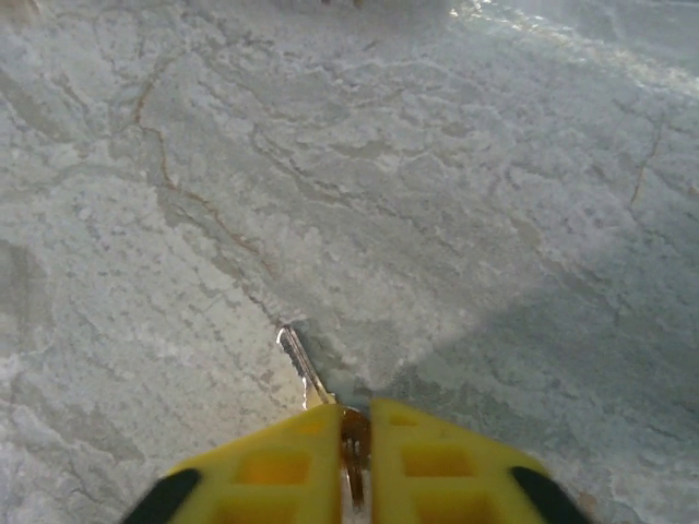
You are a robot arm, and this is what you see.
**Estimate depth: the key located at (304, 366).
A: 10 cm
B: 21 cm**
A: 10 cm

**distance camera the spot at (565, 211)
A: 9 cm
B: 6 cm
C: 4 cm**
A: 9 cm

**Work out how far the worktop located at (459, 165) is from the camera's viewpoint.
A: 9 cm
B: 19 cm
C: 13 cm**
A: 9 cm

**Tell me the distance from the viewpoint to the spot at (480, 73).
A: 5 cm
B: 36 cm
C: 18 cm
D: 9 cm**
D: 9 cm

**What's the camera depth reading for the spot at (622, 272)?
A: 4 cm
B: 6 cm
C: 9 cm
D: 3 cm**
C: 9 cm

